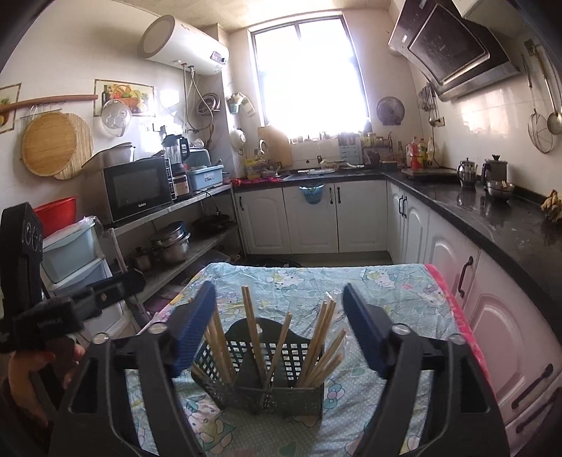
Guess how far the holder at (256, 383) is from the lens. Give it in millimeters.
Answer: 255
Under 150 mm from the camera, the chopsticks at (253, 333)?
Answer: No.
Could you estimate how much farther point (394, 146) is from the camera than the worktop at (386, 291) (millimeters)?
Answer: 1226
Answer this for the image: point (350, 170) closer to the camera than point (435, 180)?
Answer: No.
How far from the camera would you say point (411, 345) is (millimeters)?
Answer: 66
